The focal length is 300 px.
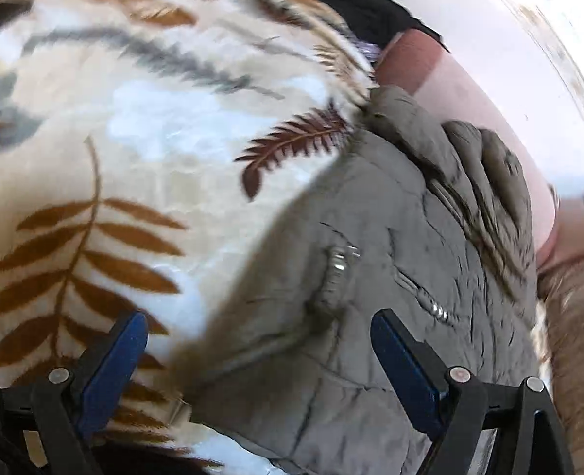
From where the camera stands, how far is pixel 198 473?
4.07 inches

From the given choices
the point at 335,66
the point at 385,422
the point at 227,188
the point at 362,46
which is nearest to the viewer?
the point at 385,422

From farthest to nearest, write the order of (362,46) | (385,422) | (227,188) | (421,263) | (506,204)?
(362,46) > (506,204) > (421,263) > (227,188) > (385,422)

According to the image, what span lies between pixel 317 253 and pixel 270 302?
45 millimetres

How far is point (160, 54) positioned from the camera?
0.22 meters

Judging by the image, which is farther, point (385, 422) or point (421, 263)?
point (421, 263)

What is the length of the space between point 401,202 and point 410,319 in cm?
11.6

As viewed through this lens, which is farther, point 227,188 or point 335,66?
point 335,66

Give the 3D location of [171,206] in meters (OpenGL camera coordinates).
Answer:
(-0.067, 0.017, -0.156)

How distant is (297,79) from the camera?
28.1 cm

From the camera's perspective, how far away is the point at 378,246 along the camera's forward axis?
0.698 feet

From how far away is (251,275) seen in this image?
0.17m

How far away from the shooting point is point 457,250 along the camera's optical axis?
12.18 inches

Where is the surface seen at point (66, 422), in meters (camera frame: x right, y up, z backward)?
(-0.050, -0.043, -0.044)

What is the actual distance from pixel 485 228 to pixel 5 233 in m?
0.49

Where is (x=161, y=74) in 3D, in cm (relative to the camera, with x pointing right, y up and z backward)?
(-10.7, 13.8, -20.6)

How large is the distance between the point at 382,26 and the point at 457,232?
587mm

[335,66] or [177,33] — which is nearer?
[177,33]

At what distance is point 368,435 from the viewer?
0.12 meters

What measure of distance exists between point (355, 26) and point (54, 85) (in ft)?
2.25

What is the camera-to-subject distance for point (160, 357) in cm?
12.1

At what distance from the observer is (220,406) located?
107 mm

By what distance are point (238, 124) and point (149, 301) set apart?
15.6 cm
